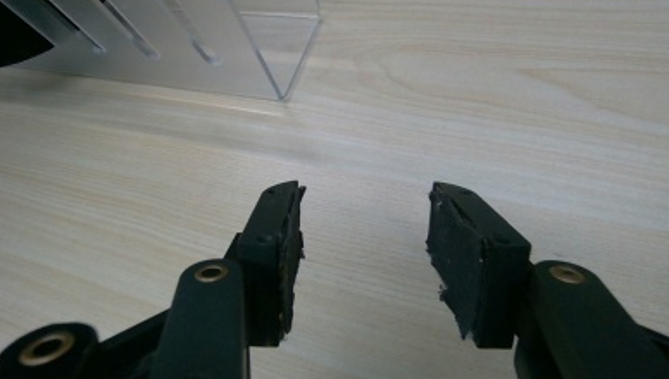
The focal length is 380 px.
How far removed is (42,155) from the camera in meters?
0.23

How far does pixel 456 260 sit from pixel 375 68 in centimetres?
14.2

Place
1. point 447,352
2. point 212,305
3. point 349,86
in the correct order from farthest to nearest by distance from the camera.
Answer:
point 349,86, point 447,352, point 212,305

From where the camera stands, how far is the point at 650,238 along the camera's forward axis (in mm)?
140

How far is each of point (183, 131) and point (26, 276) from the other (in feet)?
0.36

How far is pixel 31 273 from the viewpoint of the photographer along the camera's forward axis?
191 mm

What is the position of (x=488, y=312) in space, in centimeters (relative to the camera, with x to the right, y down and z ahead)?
(3.0, 2.4, 7.3)

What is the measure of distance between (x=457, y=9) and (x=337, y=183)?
0.397 feet

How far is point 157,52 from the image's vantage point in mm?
195

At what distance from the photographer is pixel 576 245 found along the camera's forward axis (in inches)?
5.66

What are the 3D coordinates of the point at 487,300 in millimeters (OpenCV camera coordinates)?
(29, 21, 72)

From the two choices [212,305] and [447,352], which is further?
[447,352]

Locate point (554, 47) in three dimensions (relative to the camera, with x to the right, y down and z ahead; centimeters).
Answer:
(10.8, -7.0, 18.2)

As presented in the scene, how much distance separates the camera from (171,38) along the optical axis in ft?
0.59

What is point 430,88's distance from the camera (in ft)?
0.61

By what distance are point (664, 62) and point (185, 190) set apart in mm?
233

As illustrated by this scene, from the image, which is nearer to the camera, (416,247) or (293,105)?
(416,247)

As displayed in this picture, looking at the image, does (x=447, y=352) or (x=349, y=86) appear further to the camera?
(x=349, y=86)

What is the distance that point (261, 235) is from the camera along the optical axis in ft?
0.25

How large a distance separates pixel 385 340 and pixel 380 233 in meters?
0.04

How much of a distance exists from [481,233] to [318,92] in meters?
0.15

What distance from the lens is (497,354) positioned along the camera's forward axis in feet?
0.44

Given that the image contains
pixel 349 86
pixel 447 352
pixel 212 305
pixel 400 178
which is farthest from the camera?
pixel 349 86
